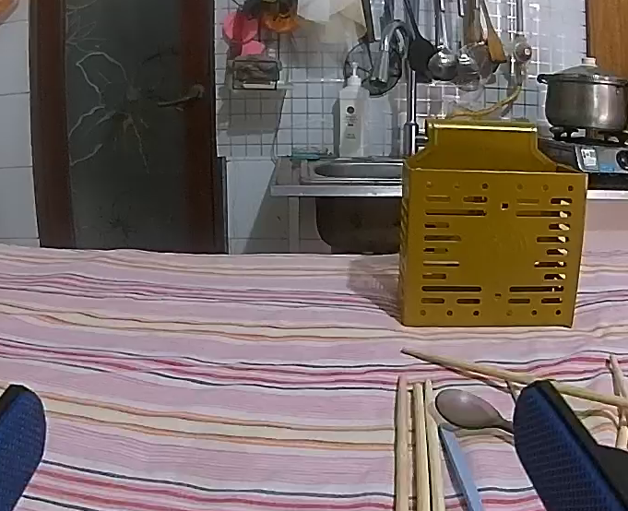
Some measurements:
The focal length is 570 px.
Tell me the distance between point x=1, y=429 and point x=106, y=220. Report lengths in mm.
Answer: Approximately 1833 millimetres.
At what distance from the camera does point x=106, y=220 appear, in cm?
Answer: 179.7 centimetres or so.
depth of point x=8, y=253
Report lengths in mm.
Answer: The depth is 599 millimetres.
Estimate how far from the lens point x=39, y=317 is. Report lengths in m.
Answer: 0.437 metres, roughly.
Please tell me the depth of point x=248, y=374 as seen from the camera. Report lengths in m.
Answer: Looks like 0.373 metres.
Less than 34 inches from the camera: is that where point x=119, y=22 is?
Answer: no
